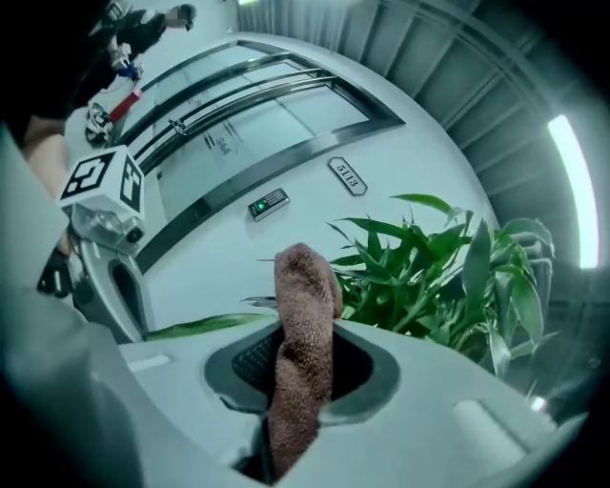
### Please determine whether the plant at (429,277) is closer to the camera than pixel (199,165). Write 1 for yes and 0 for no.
1

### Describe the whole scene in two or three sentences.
A pale gripper holds a brown, textured cloth in the middle of a wide, fisheye view. Behind it are a green plant with long leaves, a white wall with a room number sign and a small keypad-like device, and a dark-framed glass door. At the left is a white cube with black square markers, and a bright strip light shines at the right.

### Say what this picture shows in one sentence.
A fisheye view from a gripper shows a piece of brown cloth held in front of a leafy green plant, with a door and a wall sign reading 5113 behind.

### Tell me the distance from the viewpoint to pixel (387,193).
699 millimeters

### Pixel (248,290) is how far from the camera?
590 millimeters

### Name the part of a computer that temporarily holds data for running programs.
RAM (random-access memory)

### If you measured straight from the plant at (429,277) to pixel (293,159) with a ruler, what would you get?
784 millimeters

